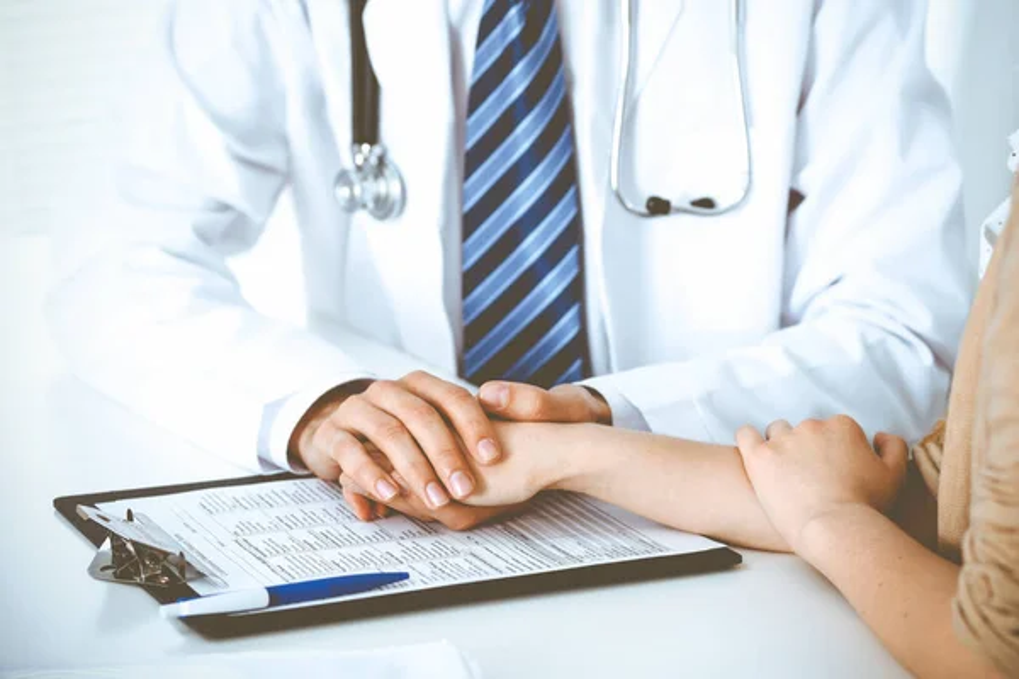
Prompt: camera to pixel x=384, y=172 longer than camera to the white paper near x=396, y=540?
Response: Yes

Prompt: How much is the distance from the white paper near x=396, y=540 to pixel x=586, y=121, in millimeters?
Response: Close to 484 mm.

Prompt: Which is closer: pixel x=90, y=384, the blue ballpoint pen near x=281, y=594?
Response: The blue ballpoint pen near x=281, y=594 is closer.

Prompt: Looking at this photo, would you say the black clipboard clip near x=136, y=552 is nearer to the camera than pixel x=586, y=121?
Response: Yes

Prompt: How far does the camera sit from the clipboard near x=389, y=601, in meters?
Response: I'd say 0.846 m.

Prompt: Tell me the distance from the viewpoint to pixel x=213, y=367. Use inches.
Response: The camera is 46.6 in from pixel x=213, y=367.

